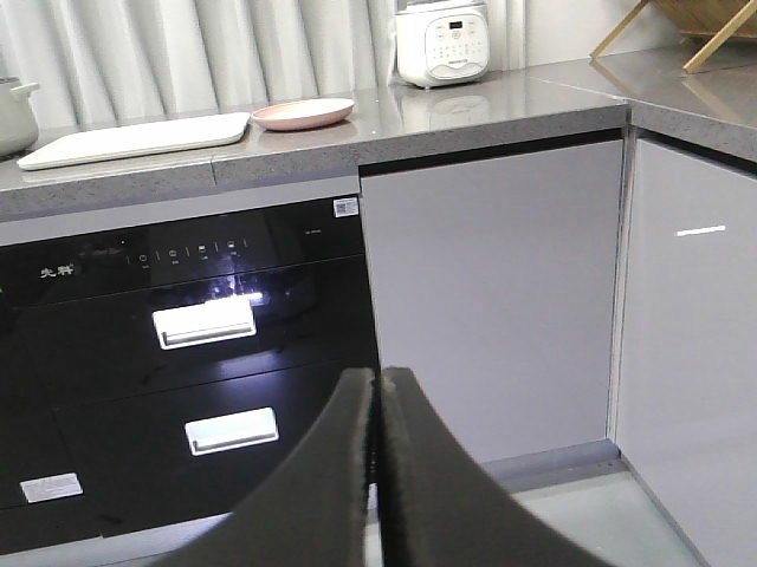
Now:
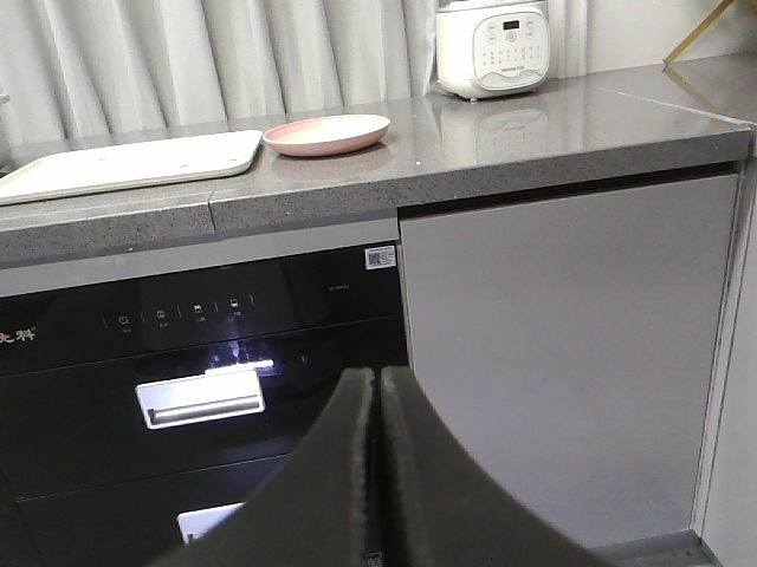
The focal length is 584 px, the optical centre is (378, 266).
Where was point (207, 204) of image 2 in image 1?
[210, 163]
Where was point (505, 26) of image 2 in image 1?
[451, 26]
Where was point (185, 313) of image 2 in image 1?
[192, 253]
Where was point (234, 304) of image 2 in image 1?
[231, 245]
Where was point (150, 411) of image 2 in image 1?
[163, 334]
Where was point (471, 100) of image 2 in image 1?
[425, 89]
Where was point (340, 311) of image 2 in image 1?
[315, 251]
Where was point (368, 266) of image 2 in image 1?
[336, 214]
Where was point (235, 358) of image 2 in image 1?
[232, 290]
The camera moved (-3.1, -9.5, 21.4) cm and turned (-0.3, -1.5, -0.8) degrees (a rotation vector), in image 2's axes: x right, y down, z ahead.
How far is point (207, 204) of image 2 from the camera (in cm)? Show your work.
Match in image 1: (210, 163)
Lens distortion: small
Without the rotation = (210, 163) rotated by (0.3, 1.5, 0.8) degrees = (228, 158)
Parallax in y = 158 − 204 = -46 px
Pixels from centre = 158 − 266 = -108 px
Depth = (focal length × move down − pixels from centre × move ahead) ÷ parallax = (584 × (-9.5) − (-108) × 21.4) ÷ (-46) = (-5548 − (-2311.2)) ÷ (-46) = -3236.8 ÷ (-46) = 70.4 cm
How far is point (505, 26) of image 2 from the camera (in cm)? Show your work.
Match in image 1: (451, 26)
Lens distortion: small
Without the rotation = (451, 26) rotated by (0.3, 1.5, 0.8) degrees = (470, 23)
Parallax in x = 470 − 505 = -35 px
Pixels from centre = 470 − 378 = 92 px
Depth = (focal length × move right − pixels from centre × move ahead) ÷ parallax = (584 × (-3.1) − 92 × 21.4) ÷ (-35) = (-1810.4 − 1968.8) ÷ (-35) = -3779.2 ÷ (-35) = 108.0 cm
